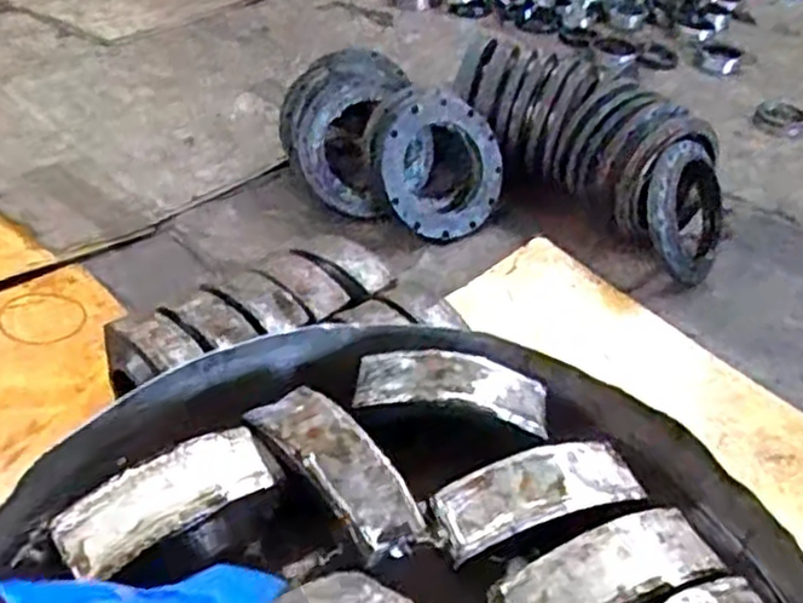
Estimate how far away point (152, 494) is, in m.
0.588
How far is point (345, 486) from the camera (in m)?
0.636
